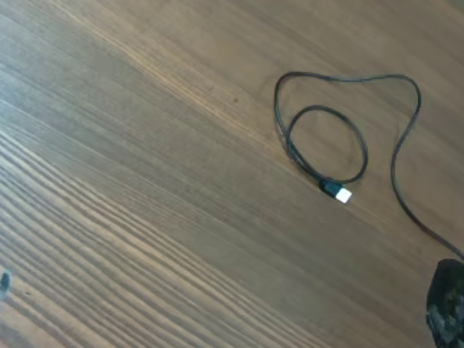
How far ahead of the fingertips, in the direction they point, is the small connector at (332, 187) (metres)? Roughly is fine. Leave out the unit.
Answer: 0.32
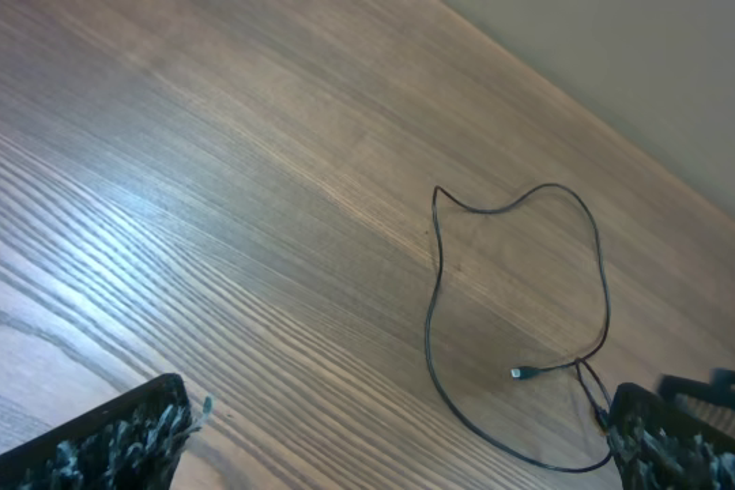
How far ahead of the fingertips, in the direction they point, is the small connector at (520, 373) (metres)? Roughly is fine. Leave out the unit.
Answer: 0.28
